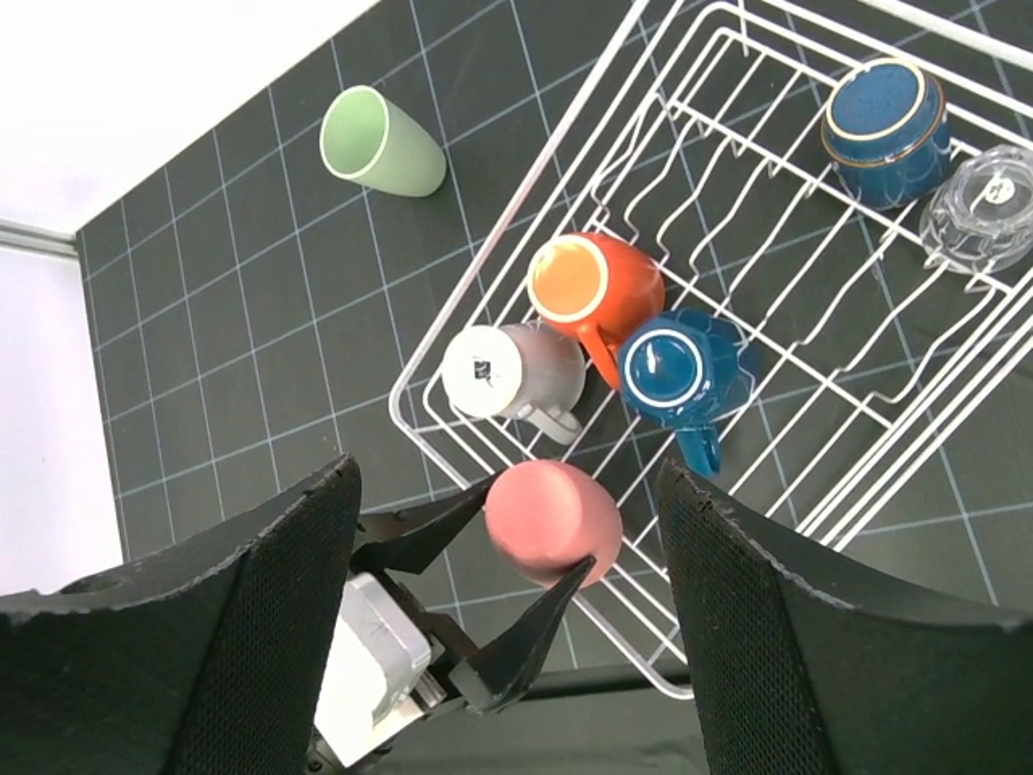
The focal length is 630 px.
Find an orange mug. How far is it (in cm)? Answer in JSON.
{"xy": [593, 286], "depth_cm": 41.1}
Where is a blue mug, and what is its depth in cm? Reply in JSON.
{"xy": [883, 125], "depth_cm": 35.2}
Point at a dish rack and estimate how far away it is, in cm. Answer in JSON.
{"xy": [683, 152], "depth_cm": 51.4}
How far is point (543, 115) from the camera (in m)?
0.577
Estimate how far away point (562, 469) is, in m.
0.344
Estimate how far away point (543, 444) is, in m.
0.567
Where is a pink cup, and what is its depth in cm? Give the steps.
Position in the image: (551, 517)
Opposite edges: (514, 563), (595, 482)
Apparent span = √((595 − 514)² + (563 − 482)²) = 115 px
Actual span ≈ 6.5 cm
Distance = focal length × actual span ÷ apparent span = 630 × 6.5 ÷ 115 = 35.6 cm
